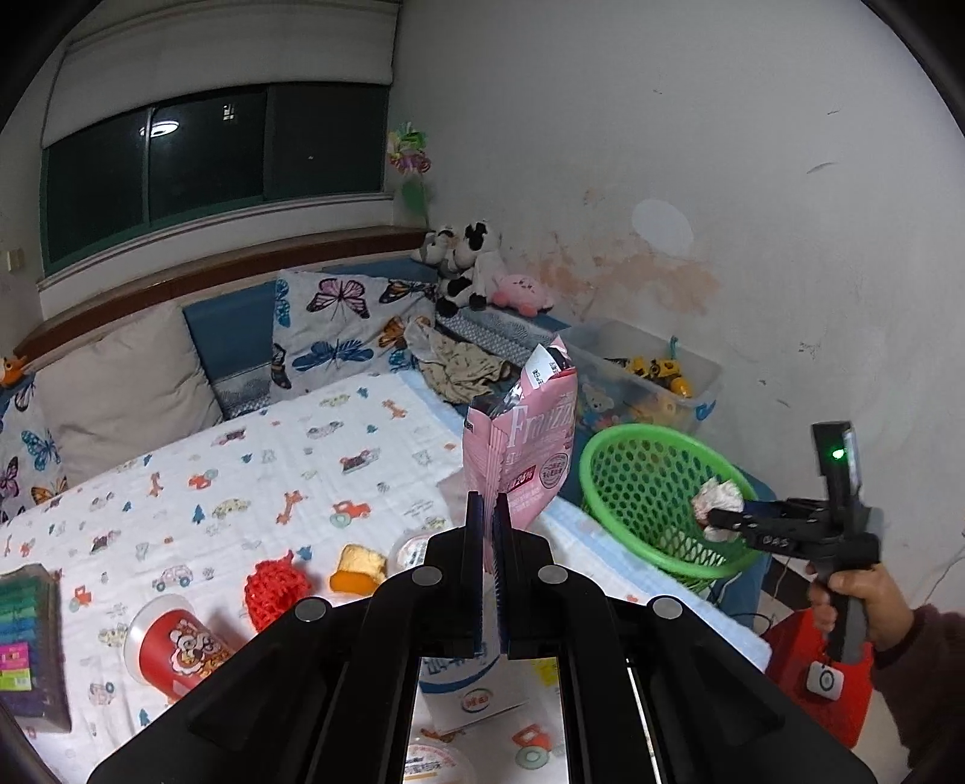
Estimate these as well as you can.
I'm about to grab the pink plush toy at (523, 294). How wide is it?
20.8 centimeters

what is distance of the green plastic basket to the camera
55.4 centimeters

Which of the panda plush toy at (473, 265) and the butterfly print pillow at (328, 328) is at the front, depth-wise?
The butterfly print pillow

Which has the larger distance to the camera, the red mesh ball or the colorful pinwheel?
The colorful pinwheel

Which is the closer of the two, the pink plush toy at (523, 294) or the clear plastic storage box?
The clear plastic storage box

